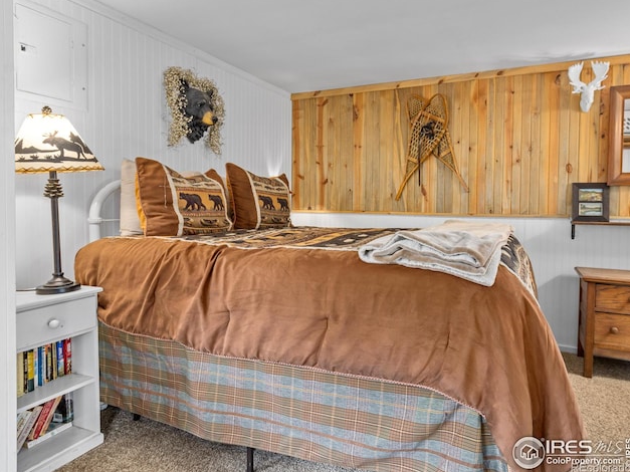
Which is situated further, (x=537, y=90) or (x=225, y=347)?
(x=537, y=90)

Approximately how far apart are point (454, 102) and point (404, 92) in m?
0.46

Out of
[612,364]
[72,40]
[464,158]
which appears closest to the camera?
[72,40]

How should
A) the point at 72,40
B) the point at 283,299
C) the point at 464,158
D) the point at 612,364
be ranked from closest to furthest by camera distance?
the point at 283,299
the point at 72,40
the point at 612,364
the point at 464,158

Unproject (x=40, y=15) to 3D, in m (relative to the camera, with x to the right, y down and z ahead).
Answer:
(-1.36, -1.09, 2.19)

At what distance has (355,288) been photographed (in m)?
1.44

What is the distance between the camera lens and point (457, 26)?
2774mm

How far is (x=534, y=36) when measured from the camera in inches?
115

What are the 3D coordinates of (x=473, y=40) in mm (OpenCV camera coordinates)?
(1074, -1323, 3004)

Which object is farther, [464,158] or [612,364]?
[464,158]

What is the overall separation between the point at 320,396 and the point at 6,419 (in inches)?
35.7

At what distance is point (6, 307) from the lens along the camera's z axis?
3.89ft

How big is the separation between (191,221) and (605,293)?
256cm

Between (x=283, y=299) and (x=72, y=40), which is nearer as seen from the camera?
(x=283, y=299)

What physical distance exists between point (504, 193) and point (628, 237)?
91 cm

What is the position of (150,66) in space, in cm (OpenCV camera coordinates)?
(-105, -108, 283)

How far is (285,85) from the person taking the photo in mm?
4161

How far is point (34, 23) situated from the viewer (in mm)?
2166

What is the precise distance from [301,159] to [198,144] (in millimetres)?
1439

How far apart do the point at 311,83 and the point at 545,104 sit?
1.97 m

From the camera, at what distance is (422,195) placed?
3995 mm

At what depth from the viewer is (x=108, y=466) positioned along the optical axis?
174cm

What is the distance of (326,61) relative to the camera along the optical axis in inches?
136
